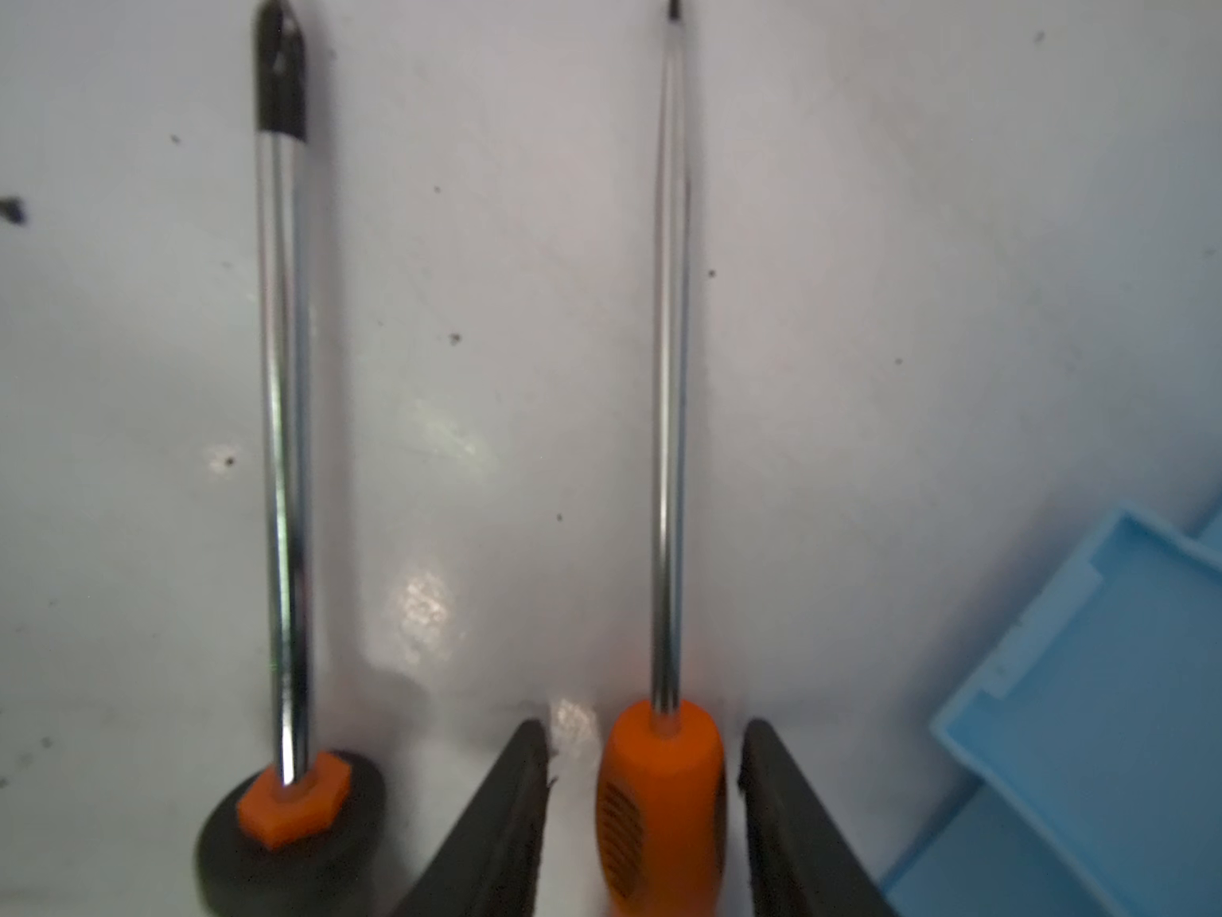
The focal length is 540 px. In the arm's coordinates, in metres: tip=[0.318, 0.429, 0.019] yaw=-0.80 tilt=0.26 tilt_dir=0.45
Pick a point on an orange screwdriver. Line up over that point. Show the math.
Orange screwdriver: pixel (663, 813)
Going straight down, the gripper lands at: (633, 757)
Gap right in the picture ≈ 0.003 m
Gap up in the picture ≈ 0.001 m
Picture right, in the arm's axes = (cos(yaw), sin(yaw)) = (cos(-0.80), sin(-0.80)) = (0.697, -0.717)
Picture up, in the arm's axes = (-sin(yaw), cos(yaw)) = (0.717, 0.697)
Move = gap right · picture right + gap up · picture up = 0.003 · (0.697, -0.717) + 0.001 · (0.717, 0.697) = (0.003, -0.001) m
Goal = tip + move = (0.318, 0.429) + (0.003, -0.001) = (0.321, 0.428) m
Length of the move = √(0.003² + (-0.001)²) = 0.003 m
Lined up already (within 0.02 m)? 0.003 < 0.02, so yes
